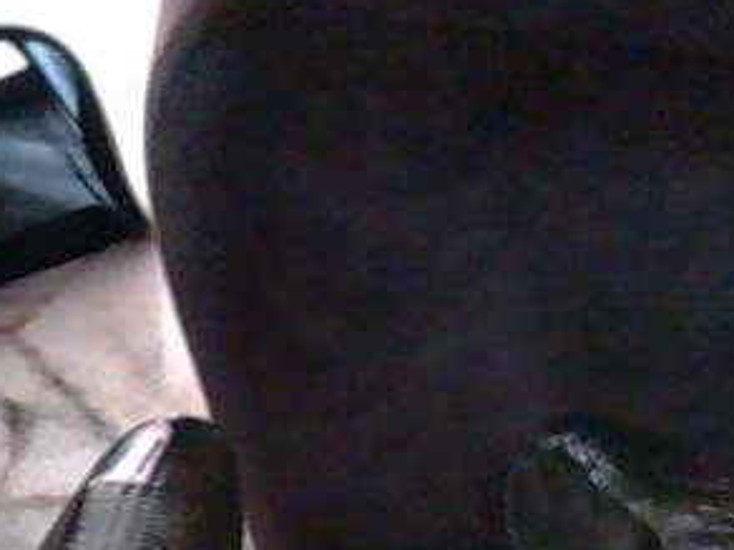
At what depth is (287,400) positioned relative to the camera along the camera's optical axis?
0.26 m

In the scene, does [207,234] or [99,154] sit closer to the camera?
[207,234]

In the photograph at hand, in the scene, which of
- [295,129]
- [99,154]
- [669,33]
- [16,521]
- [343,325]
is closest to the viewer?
[669,33]

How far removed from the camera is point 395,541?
0.29 metres

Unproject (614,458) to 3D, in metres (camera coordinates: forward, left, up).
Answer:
(0.084, -0.020, -0.015)

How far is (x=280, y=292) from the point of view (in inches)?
9.22

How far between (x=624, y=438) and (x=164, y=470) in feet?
0.13

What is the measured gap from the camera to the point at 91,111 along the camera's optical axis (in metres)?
0.85

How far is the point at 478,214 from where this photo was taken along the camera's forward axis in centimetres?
21.6

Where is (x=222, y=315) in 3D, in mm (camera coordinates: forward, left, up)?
(244, 35, -10)

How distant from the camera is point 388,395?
0.26m

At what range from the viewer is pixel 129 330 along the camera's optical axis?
84.1 centimetres

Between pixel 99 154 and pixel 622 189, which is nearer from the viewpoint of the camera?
pixel 622 189

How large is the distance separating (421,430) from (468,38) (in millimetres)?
119

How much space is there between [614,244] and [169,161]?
0.316 feet

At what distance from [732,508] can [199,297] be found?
0.18 meters

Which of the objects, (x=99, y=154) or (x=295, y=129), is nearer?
(x=295, y=129)

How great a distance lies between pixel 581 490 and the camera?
85mm

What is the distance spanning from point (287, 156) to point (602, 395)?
0.334ft

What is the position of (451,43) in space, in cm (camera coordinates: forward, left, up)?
(17.6, -1.4, 3.8)

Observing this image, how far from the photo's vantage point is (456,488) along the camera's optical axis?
27.6 centimetres

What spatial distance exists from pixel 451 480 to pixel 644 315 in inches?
2.89

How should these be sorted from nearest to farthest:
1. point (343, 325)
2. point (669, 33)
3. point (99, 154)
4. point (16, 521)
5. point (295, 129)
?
point (669, 33) → point (295, 129) → point (343, 325) → point (16, 521) → point (99, 154)
